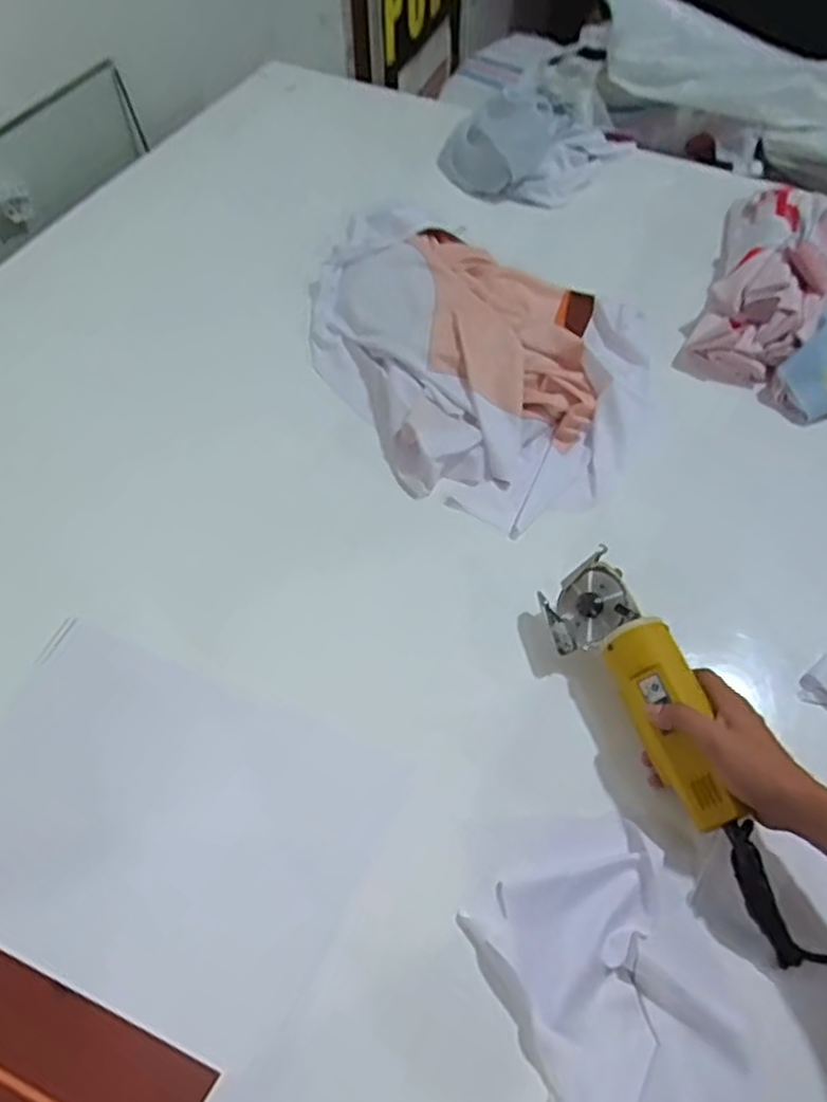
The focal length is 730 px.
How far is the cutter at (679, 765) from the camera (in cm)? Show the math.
Opposite edges: (562, 581), (826, 959)
Actual size across the line of sight ≈ 38.2 cm
Apparent size = √((826 − 562)² + (959 − 581)²) = 461 px
Depth = focal length × actual size / apparent size = 730 × 38.2 / 461 = 60.5 cm
